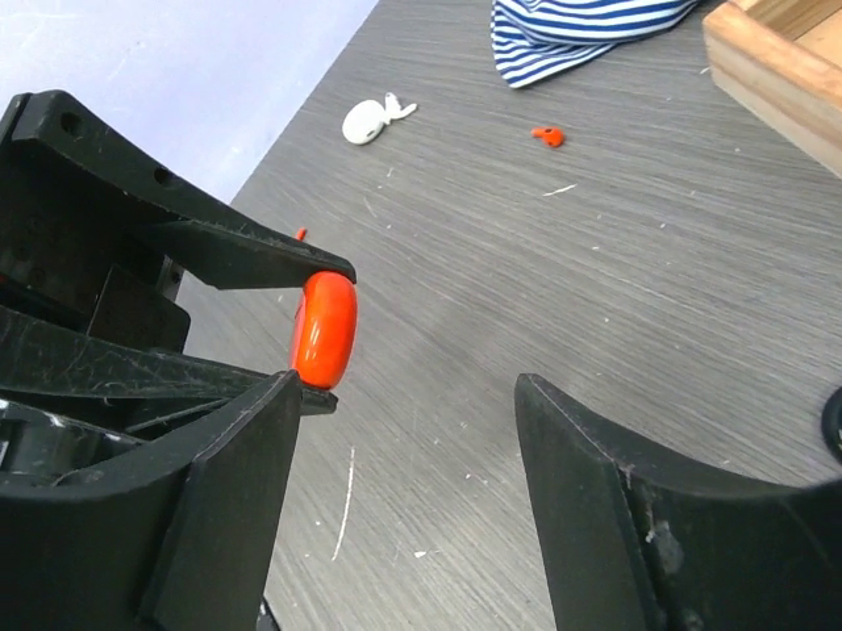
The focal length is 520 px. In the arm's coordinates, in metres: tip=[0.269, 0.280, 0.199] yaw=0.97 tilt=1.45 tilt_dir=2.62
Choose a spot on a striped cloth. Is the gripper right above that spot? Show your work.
Striped cloth: at (569, 29)
Spot straight below the gripper: (589, 504)
Error right in the image ≈ 0.060 m, ignoring height (the point only appears left of the landing spot because of the viewpoint)
Error up in the image ≈ 0.343 m
Image right, in the arm's axes = (cos(yaw), sin(yaw)) = (cos(0.97), sin(0.97)) = (0.565, 0.825)
Image up, in the arm's axes = (-sin(yaw), cos(yaw)) = (-0.825, 0.565)
Move = error right * image right + error up * image up = 0.060 * (0.565, 0.825) + 0.343 * (-0.825, 0.565) = (-0.249, 0.243) m
Goal = tip + move = (0.269, 0.280) + (-0.249, 0.243) = (0.020, 0.523) m
Distance to move = sqrt((-0.249)^2 + 0.243^2) = 0.348 m
Lined up (within 0.02 m)? 0.348 >= 0.02, so no
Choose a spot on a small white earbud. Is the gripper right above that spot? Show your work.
Small white earbud: at (366, 122)
Spot straight below the gripper: (589, 504)
Error right in the image ≈ -0.150 m
Error up in the image ≈ 0.393 m
Image right, in the arm's axes = (cos(yaw), sin(yaw)) = (cos(0.97), sin(0.97)) = (0.565, 0.825)
Image up, in the arm's axes = (-sin(yaw), cos(yaw)) = (-0.825, 0.565)
Move = error right * image right + error up * image up = -0.150 * (0.565, 0.825) + 0.393 * (-0.825, 0.565) = (-0.409, 0.098) m
Goal = tip + move = (0.269, 0.280) + (-0.409, 0.098) = (-0.140, 0.378) m
Distance to move = sqrt((-0.409)^2 + 0.098^2) = 0.421 m
Lined up (within 0.02 m)? 0.421 >= 0.02, so no
